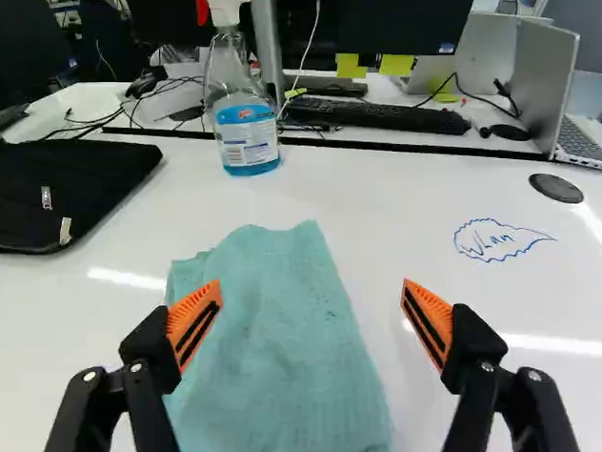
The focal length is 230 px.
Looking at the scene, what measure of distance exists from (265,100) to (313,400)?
400 mm

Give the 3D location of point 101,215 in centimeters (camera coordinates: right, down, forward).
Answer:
(-30.0, -1.5, 34.9)

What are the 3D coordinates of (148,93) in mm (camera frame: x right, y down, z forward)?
(-372, -321, 574)

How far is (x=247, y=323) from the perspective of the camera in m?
0.217

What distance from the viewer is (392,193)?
1.279 feet

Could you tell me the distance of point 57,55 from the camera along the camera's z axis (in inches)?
22.29

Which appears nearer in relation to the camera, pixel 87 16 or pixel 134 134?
pixel 134 134

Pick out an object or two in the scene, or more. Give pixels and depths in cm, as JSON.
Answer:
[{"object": "keyboard", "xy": [376, 114], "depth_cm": 54.9}, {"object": "towel", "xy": [271, 333], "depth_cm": 21.1}, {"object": "table", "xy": [348, 198], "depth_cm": 38.2}, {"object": "bottle", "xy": [244, 131], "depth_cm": 38.1}, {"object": "black case", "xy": [75, 184], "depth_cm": 34.8}]

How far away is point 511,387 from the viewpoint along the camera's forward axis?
0.309 feet

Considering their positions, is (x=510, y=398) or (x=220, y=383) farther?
(x=220, y=383)

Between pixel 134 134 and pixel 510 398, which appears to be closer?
pixel 510 398

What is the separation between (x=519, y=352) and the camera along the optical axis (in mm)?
204

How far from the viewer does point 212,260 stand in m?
0.270

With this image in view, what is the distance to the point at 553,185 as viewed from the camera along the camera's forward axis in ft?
1.289

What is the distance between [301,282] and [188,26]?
0.536 m

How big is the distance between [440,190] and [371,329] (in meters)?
0.295

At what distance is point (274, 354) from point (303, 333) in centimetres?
3.1

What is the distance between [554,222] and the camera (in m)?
0.330
